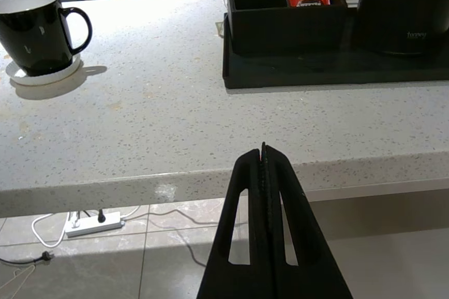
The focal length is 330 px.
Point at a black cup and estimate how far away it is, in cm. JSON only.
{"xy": [27, 14], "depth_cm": 39.2}
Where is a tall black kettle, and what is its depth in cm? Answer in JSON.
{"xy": [406, 12], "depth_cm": 43.3}
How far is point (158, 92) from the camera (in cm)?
41.3
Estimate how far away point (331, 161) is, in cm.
31.2
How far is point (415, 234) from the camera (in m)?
0.707
